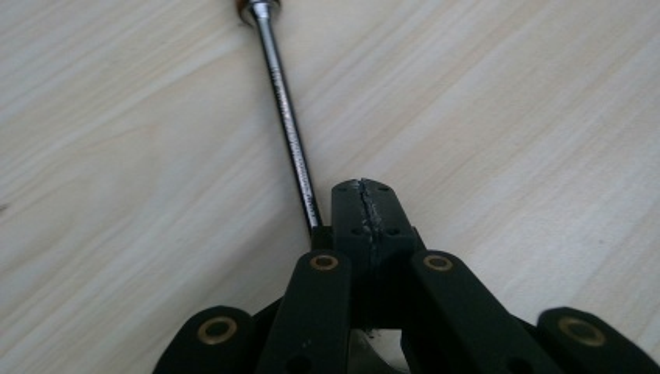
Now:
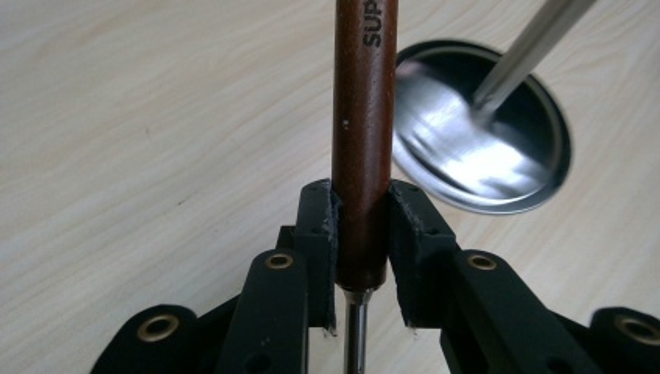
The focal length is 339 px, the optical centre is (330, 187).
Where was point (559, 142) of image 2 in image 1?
out of view
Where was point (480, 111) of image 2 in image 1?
out of view
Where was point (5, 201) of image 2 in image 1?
out of view
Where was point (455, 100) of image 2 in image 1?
out of view
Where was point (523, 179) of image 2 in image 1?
out of view
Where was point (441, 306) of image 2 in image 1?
on the gripper
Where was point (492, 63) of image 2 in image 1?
out of view
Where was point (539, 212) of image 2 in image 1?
out of view
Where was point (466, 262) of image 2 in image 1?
on the gripper
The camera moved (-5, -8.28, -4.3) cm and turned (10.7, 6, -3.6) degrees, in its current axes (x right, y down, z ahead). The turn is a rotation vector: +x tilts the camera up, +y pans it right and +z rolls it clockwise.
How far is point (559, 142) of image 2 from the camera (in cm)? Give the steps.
Match in image 1: out of view, so can't triangulate
Depth ~ 24.3 cm
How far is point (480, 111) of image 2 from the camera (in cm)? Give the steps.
Match in image 1: out of view, so can't triangulate
Depth ~ 24.3 cm
